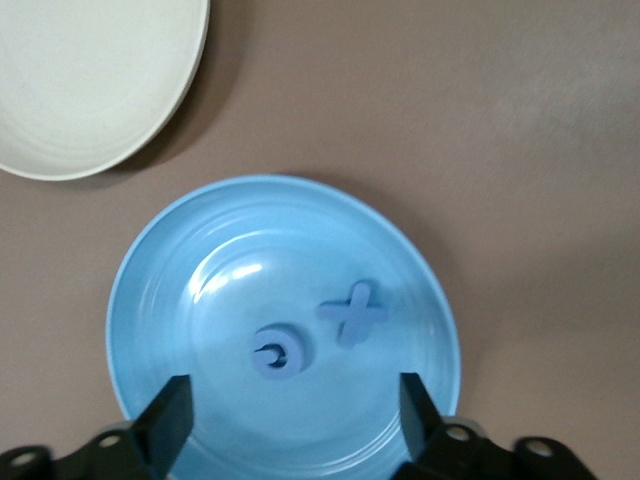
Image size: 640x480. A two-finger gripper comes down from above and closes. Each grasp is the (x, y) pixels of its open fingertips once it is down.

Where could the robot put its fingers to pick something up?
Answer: [[249, 386], [311, 315]]

